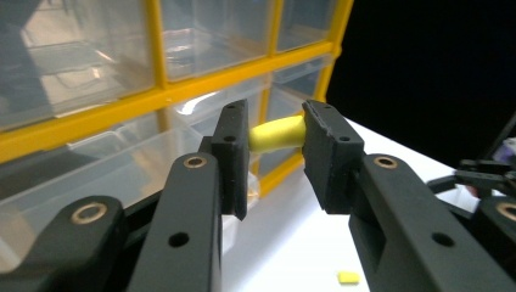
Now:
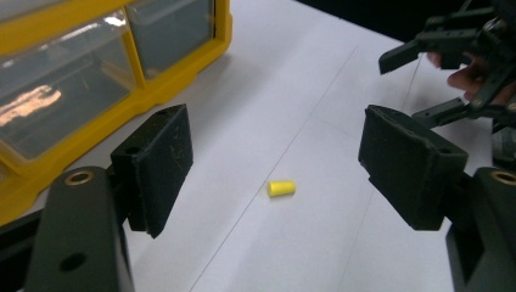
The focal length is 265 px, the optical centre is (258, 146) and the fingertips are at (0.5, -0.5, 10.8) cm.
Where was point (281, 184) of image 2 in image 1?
[349, 275]
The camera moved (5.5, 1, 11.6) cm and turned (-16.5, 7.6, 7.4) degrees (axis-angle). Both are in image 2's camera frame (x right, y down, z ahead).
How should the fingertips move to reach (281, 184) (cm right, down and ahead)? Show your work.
In image 1: (349, 275)
Lens distortion: small
Without the rotation = (349, 275) rotated by (16.5, -7.6, -7.4) degrees = (315, 179)
Disparity in x = 315 - 281 = 34 px
Pixels from centre = 315 - 258 = 57 px
Depth = (focal length · move right - pixels from centre · move ahead) / disparity = (265 · 5.5 - 57 · 11.6) / 34 = (1457.5 - 661.2) / 34 = 796.3 / 34 = 23.4 cm
Right of the camera = (x - centre x) · depth / focal length = (281 - 258) · 23.4 / 265 = 2.0 cm
Down from the camera = (y - centre y) · depth / focal length = (184 - 146) · 23.4 / 265 = 3.4 cm
From the fingertips = (right, down, depth) - fingertips = (2.0, 3.4, 23.4) - (0.5, -0.5, 10.8) = (1.5, 3.9, 12.6) cm
Between the fingers? no
